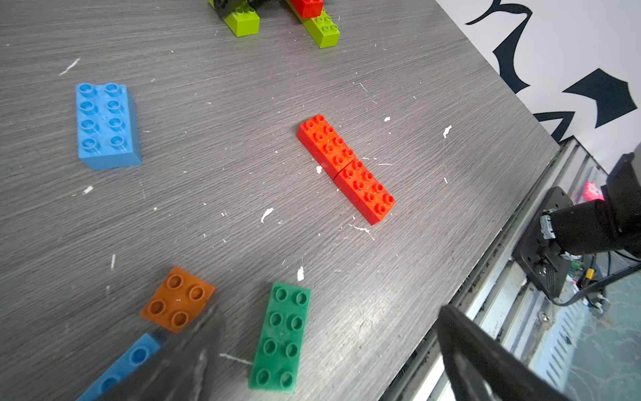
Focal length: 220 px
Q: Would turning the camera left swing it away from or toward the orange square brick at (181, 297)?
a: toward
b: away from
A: a
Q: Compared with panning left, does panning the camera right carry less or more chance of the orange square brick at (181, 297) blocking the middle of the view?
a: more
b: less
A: b
